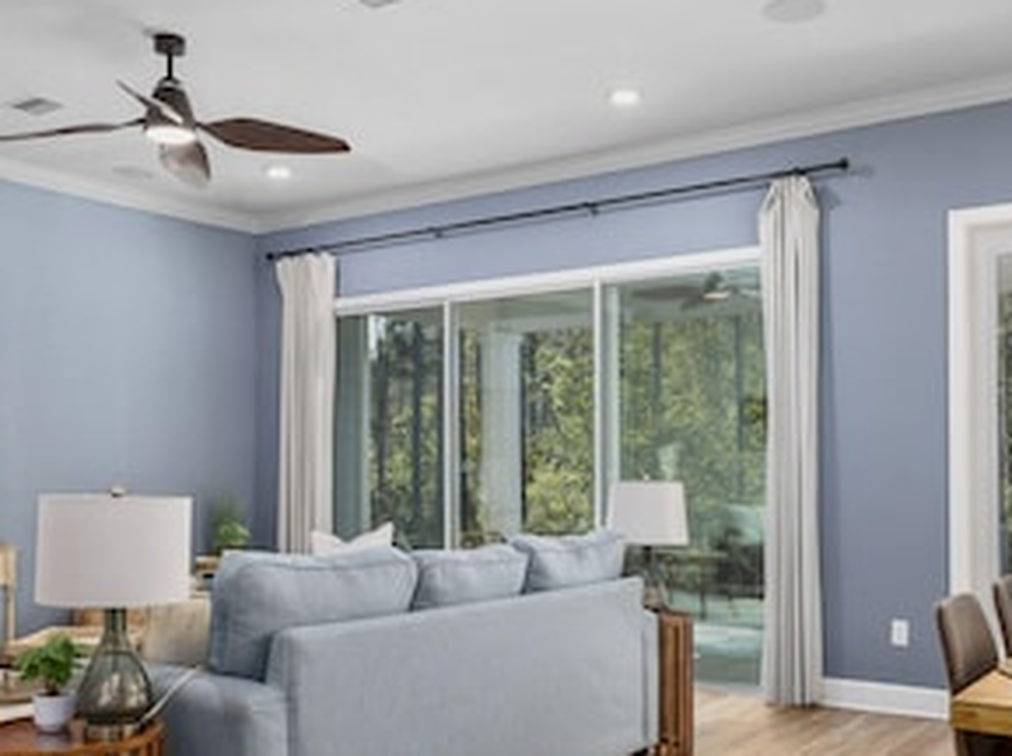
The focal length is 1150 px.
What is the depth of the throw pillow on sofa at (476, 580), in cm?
359.8
